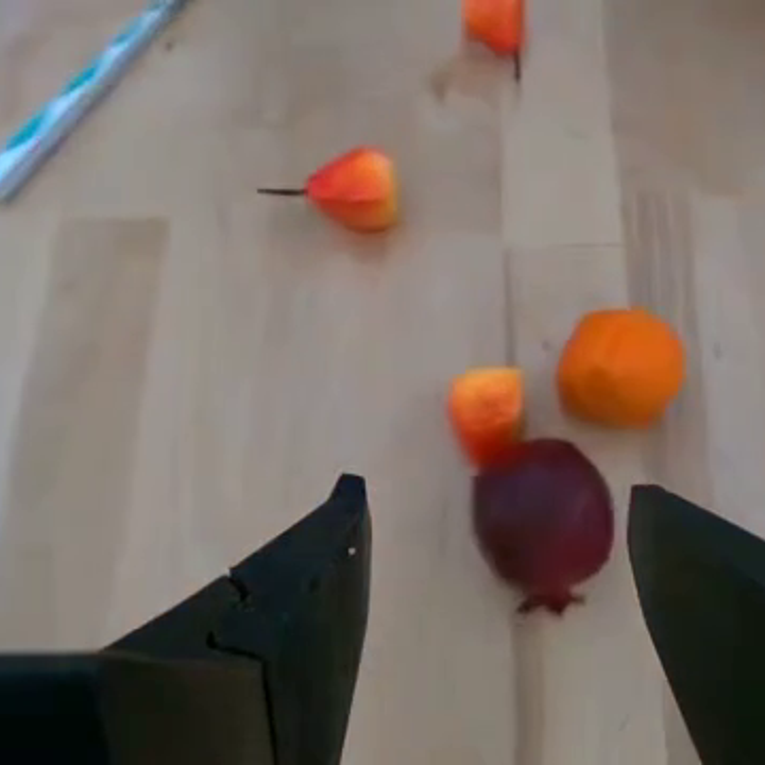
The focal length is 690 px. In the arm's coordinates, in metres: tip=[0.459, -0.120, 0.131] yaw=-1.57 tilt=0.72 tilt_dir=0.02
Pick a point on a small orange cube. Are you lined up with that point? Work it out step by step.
Small orange cube: at (487, 404)
Where the gripper would land if lowered straight down: (474, 588)
Error right in the picture ≈ 0.005 m
Error up in the picture ≈ 0.056 m
Picture right, in the arm's axes = (cos(yaw), sin(yaw)) = (cos(-1.57), sin(-1.57)) = (0.001, -1.000)
Picture up, in the arm's axes = (-sin(yaw), cos(yaw)) = (1.000, 0.001)
Move = error right · picture right + error up · picture up = 0.005 · (0.001, -1.000) + 0.056 · (1.000, 0.001) = (0.056, -0.005) m
Target = tip + move = (0.459, -0.120) + (0.056, -0.005) = (0.515, -0.125) m
Distance to move = √(0.056² + (-0.005)²) = 0.056 m
Lined up (within 0.02 m)? 0.056 ≥ 0.02, so no
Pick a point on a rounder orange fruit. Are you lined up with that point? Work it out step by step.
Rounder orange fruit: at (619, 366)
Where the gripper would land if lowered straight down: (474, 588)
Error right in the picture ≈ 0.046 m
Error up in the picture ≈ 0.063 m
Picture right, in the arm's axes = (cos(yaw), sin(yaw)) = (cos(-1.57), sin(-1.57)) = (0.001, -1.000)
Picture up, in the arm's axes = (-sin(yaw), cos(yaw)) = (1.000, 0.001)
Move = error right · picture right + error up · picture up = 0.046 · (0.001, -1.000) + 0.063 · (1.000, 0.001) = (0.063, -0.046) m
Target = tip + move = (0.459, -0.120) + (0.063, -0.046) = (0.522, -0.166) m
Distance to move = √(0.063² + (-0.046)²) = 0.078 m
Lined up (within 0.02 m)? 0.078 ≥ 0.02, so no
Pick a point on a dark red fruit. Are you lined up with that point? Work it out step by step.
Dark red fruit: at (545, 521)
Where the gripper would land if lowered straight down: (474, 588)
Error right in the picture ≈ 0.019 m
Error up in the picture ≈ 0.014 m
Picture right, in the arm's axes = (cos(yaw), sin(yaw)) = (cos(-1.57), sin(-1.57)) = (0.001, -1.000)
Picture up, in the arm's axes = (-sin(yaw), cos(yaw)) = (1.000, 0.001)
Move = error right · picture right + error up · picture up = 0.019 · (0.001, -1.000) + 0.014 · (1.000, 0.001) = (0.014, -0.019) m
Target = tip + move = (0.459, -0.120) + (0.014, -0.019) = (0.473, -0.139) m
Distance to move = √(0.014² + (-0.019)²) = 0.024 m
Lined up (within 0.02 m)? 0.024 ≥ 0.02, so no
